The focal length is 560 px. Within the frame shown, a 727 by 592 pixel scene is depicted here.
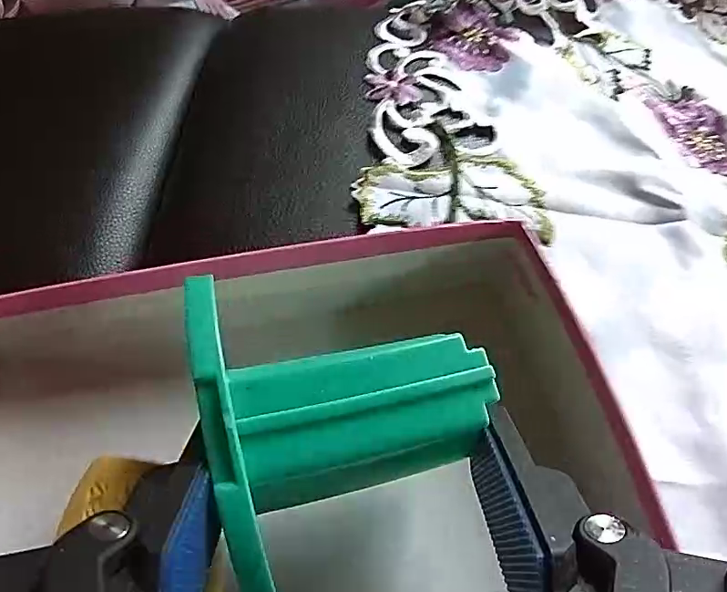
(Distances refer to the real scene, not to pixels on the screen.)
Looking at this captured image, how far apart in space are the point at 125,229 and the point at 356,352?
0.126 metres

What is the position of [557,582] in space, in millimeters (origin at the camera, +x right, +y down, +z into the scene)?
(28, 41, 70)

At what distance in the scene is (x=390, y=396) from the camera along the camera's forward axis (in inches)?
4.31

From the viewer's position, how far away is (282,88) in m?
0.246

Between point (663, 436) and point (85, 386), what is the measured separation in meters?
0.185

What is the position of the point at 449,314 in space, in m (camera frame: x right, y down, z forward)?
(0.027, 0.006, 0.173)

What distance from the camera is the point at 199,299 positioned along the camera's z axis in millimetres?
103

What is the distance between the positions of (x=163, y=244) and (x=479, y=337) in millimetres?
118

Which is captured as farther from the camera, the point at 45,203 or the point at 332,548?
the point at 45,203

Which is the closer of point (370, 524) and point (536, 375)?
point (370, 524)

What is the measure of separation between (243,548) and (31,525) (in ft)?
0.280

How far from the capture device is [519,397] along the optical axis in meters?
0.162

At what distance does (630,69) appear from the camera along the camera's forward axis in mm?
285

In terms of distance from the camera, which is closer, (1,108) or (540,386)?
(540,386)

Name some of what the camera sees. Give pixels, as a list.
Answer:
- pink box (223, 269)

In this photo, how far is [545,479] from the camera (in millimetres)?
90

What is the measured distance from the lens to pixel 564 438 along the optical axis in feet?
0.500

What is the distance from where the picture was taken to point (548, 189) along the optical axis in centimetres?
22.2
